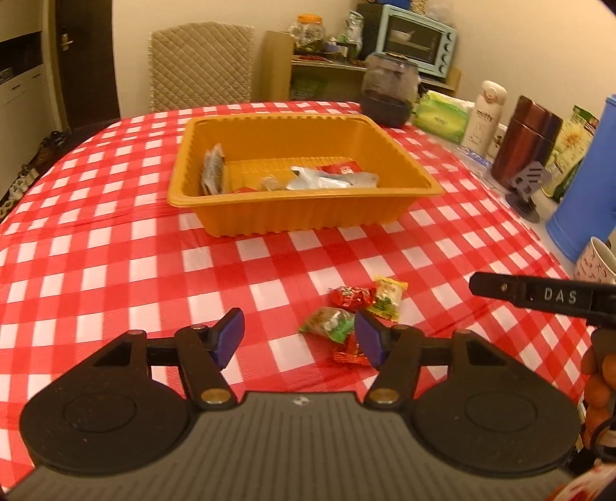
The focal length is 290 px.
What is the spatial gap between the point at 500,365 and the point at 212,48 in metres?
1.25

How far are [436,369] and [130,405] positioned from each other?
0.22 m

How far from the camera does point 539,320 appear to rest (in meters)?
0.24

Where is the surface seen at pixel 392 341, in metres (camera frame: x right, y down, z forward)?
(0.033, 0.035, 0.094)

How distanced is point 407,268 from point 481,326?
10.2 cm

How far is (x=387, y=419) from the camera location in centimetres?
5.1

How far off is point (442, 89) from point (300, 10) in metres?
0.83

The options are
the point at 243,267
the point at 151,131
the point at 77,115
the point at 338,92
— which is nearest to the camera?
the point at 243,267

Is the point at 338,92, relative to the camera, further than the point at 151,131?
Yes

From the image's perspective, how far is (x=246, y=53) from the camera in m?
0.98

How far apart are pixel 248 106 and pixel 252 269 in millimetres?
471

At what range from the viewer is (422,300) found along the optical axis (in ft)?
0.83

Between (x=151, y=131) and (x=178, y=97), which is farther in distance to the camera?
(x=178, y=97)

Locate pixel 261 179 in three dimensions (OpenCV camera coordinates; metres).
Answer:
(-0.051, -0.084, 0.370)

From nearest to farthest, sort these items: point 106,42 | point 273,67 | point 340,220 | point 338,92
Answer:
point 340,220 < point 273,67 < point 338,92 < point 106,42

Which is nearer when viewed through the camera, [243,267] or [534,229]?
[243,267]

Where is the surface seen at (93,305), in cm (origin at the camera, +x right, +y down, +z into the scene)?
(-18.7, 5.6, 20.6)

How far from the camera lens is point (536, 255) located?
1.069 ft

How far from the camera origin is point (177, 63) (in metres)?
0.89

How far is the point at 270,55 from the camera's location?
1080 millimetres

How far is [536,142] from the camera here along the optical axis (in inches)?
15.38

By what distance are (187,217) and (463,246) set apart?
332mm

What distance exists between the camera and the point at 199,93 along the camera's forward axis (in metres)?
1.01
